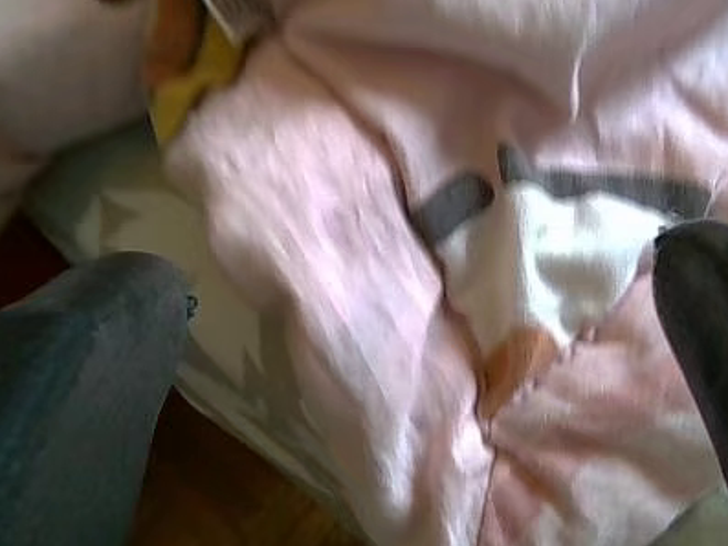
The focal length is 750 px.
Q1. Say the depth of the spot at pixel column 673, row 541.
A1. 16.1cm

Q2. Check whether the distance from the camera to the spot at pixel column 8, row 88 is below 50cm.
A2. Yes

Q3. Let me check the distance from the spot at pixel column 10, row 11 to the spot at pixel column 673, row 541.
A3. 21.2cm

